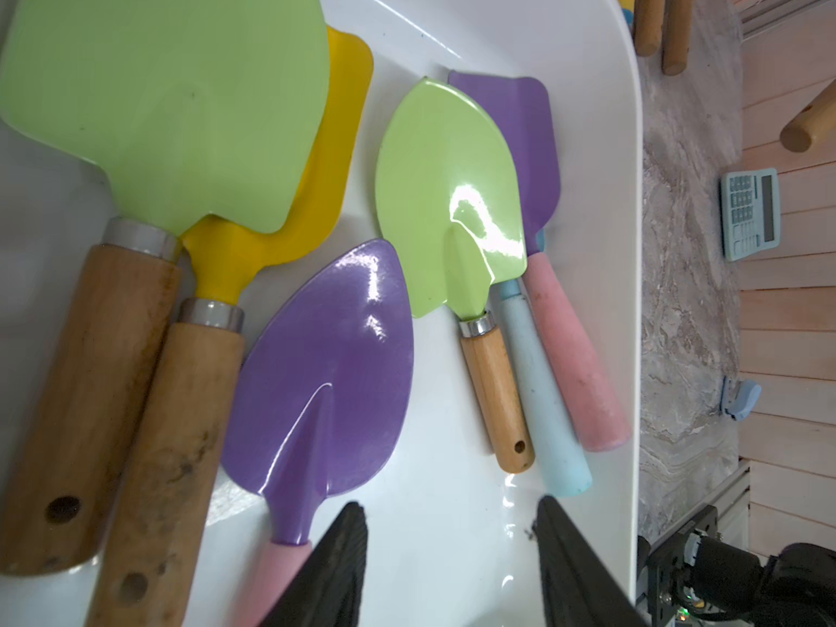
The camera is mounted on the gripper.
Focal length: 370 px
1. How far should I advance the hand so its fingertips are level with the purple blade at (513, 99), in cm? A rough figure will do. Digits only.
18
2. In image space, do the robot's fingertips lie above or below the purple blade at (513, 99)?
below
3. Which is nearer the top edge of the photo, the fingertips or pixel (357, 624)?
the fingertips
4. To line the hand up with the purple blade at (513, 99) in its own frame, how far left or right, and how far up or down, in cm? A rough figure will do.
4 to the right, 9 up
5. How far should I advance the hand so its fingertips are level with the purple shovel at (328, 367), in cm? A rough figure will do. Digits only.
6
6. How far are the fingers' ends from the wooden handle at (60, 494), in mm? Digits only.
98
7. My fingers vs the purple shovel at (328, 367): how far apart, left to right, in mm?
49 to the left
